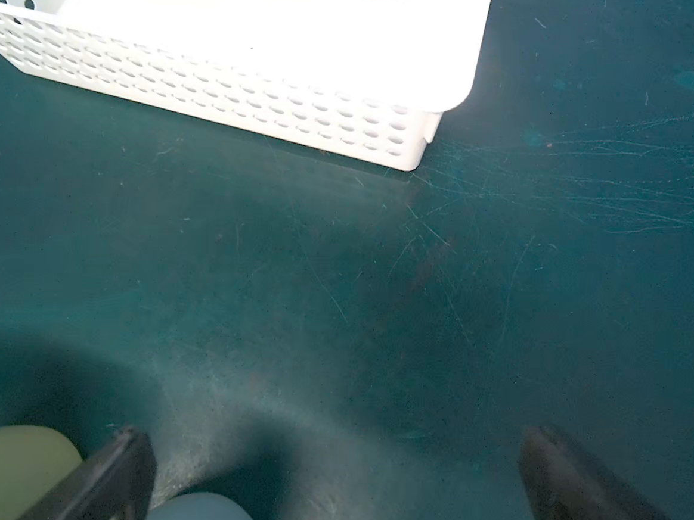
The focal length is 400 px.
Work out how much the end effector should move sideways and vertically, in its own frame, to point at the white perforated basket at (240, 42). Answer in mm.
72 mm left and 73 mm up
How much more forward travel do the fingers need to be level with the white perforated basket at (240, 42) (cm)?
approx. 28.3 cm
